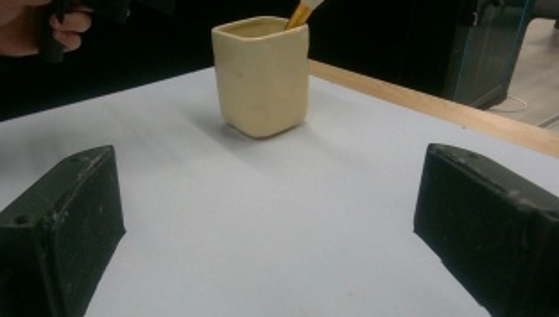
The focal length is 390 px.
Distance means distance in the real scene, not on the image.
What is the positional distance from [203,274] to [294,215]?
0.091 metres

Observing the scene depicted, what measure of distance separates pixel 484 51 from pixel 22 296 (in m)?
1.959

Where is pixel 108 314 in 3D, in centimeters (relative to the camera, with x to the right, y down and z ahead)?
(-10.9, 10.0, 23.4)

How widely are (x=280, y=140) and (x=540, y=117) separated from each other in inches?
79.15

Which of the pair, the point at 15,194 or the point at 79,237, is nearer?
the point at 79,237

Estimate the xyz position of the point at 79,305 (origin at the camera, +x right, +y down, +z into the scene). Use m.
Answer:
(-0.041, 0.030, 0.075)

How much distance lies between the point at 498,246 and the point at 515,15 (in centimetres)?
214.9

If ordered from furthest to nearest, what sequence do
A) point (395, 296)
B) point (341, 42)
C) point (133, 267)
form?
point (341, 42)
point (133, 267)
point (395, 296)

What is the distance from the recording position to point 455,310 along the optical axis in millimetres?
235

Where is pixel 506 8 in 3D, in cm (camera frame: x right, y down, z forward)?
(93.6, -62.4, 174.9)

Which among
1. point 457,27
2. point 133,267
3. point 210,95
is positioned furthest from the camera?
point 457,27

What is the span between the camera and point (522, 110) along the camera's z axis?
2.079m

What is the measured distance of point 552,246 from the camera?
0.069 meters

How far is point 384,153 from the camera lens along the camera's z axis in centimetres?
40.0

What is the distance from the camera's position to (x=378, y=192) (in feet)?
1.120

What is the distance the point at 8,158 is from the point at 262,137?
0.968ft

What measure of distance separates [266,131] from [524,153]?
24.9 cm

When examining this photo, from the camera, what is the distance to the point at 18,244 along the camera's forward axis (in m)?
0.063

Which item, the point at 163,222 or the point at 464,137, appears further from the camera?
the point at 464,137

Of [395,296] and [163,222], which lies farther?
[163,222]

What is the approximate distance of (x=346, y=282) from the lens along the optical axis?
25.6cm

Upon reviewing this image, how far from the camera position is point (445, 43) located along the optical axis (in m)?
1.457

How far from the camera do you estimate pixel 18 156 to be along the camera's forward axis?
1.394 feet
